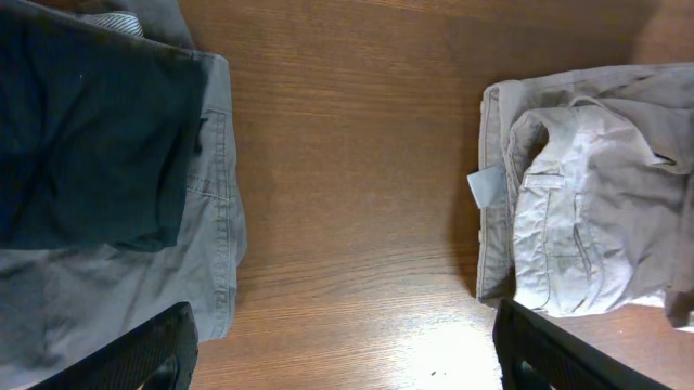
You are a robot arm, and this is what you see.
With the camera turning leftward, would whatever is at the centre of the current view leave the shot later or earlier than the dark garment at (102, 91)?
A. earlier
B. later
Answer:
A. earlier
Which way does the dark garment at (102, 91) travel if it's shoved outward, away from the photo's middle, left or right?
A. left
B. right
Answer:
A. left
